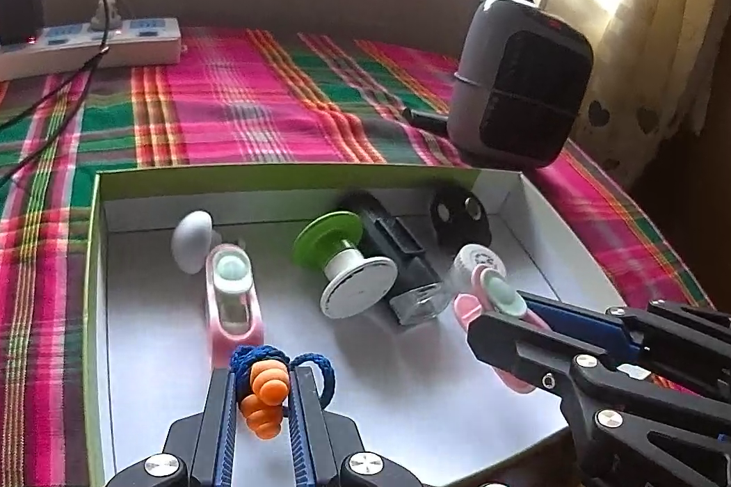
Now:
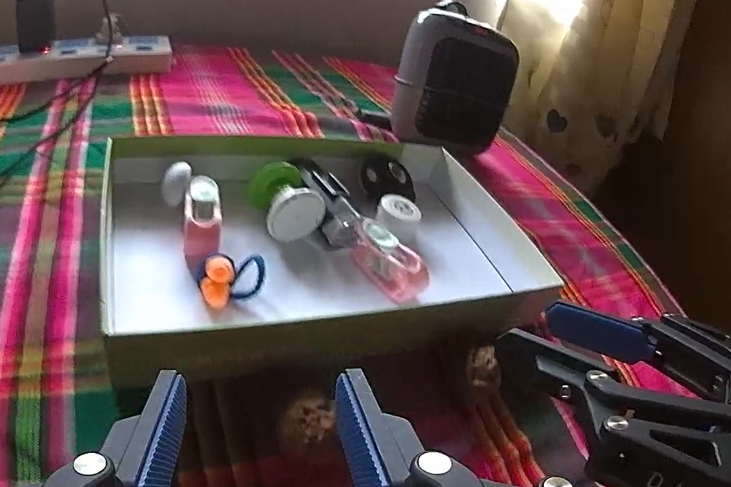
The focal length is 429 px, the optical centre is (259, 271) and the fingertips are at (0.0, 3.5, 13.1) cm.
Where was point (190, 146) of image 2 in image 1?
[209, 179]
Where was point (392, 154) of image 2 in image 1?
[464, 182]
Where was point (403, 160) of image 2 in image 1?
[476, 189]
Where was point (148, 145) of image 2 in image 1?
[153, 179]
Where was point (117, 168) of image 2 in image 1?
[110, 214]
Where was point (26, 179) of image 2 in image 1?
out of view
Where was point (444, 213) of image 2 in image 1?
[521, 255]
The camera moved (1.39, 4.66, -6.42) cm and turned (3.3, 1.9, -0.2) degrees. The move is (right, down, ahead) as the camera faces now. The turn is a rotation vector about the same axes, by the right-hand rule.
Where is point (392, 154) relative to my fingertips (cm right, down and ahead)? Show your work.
Same point in image 1: (464, 182)
Lens distortion: significant, but it mostly cancels in the depth
Without the rotation = (464, 182) rotated by (-3.3, -1.9, 0.2) degrees = (445, 209)
Parallax in y = 209 - 154 = 55 px
Pixels from centre = 209 - 271 = -62 px
Depth = (focal length * move down - pixels from centre * move ahead) / parallax = (429 * 4.66 - (-62) * (-6.42)) / 55 = (1999.14 - 398.04) / 55 = 1601.1 / 55 = 29.1 cm
Right of the camera ≈ 9.6 cm
Down from the camera ≈ -8.4 cm
From the fingertips = (right, down, depth) - fingertips = (9.6, -8.4, 29.1) - (0.0, 3.5, 13.1) = (9.6, -11.9, 16.0) cm
Between the fingers? no
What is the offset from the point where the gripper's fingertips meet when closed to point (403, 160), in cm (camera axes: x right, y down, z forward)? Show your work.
Same point in image 1: (476, 189)
Lens distortion: significant, but it mostly cancels in the depth
Without the rotation = (476, 189) rotated by (-3.3, -1.9, 0.2) degrees = (457, 216)
Parallax in y = 216 - 160 = 56 px
Pixels from centre = 216 - 271 = -55 px
Depth = (focal length * move down - pixels from centre * move ahead) / parallax = (429 * 4.66 - (-55) * (-6.42)) / 56 = (1999.14 - 353.1) / 56 = 1646.04 / 56 = 29.4 cm
Right of the camera ≈ 10.5 cm
Down from the camera ≈ -8.2 cm
From the fingertips = (right, down, depth) - fingertips = (10.5, -8.2, 29.4) - (0.0, 3.5, 13.1) = (10.5, -11.7, 16.3) cm
Between the fingers? no
